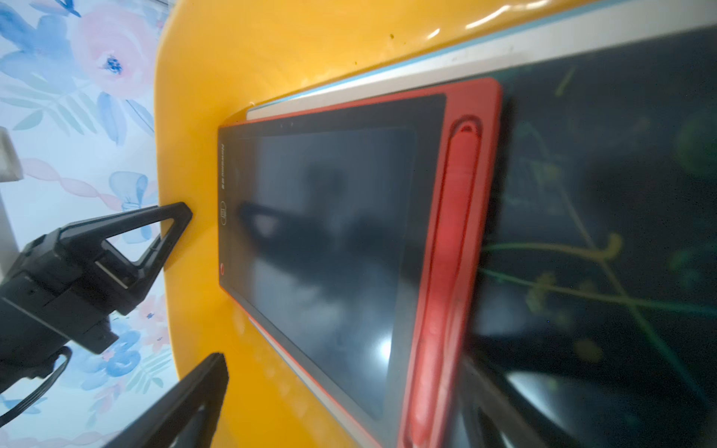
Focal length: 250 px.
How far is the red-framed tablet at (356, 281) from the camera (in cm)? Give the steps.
Physical span ≈ 14.5 cm
Endpoints: (354, 421), (359, 100)
Apparent span = √((359 - 354)² + (421 - 100)²) = 321 px
Depth = focal length · physical span / apparent span = 250 · 14.5 / 321 = 11.3 cm
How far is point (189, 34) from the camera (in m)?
0.149
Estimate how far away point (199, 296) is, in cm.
25.5
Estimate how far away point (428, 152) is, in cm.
8.9
